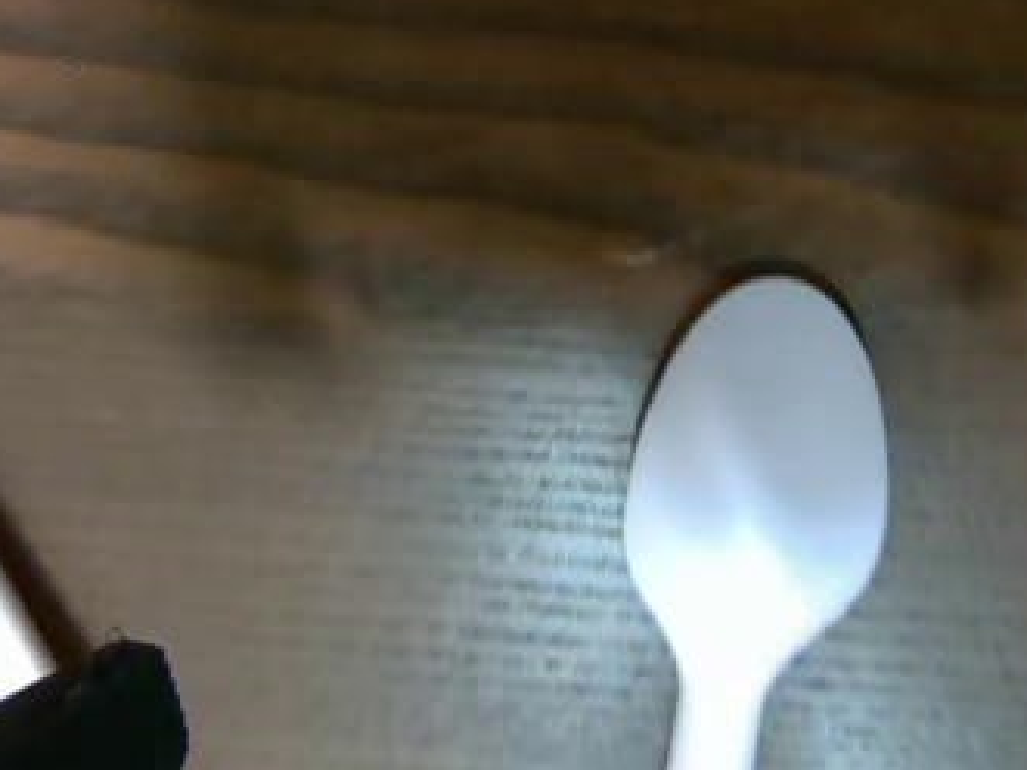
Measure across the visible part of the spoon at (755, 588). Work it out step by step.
Physical size ≈ 2.9 cm
Endpoints: (640, 588), (861, 588)
Apparent size = 861 - 640 = 221 px
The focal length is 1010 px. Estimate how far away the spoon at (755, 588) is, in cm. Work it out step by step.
Depth = focal length * physical size / apparent size = 1010 * 2.9 / 221 = 13.3 cm
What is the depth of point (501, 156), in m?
0.125
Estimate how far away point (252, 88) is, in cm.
12.4
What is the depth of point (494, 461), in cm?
13.7
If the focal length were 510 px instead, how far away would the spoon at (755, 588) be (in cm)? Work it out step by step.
Depth = focal length * physical size / apparent size = 510 * 2.9 / 221 = 6.7 cm
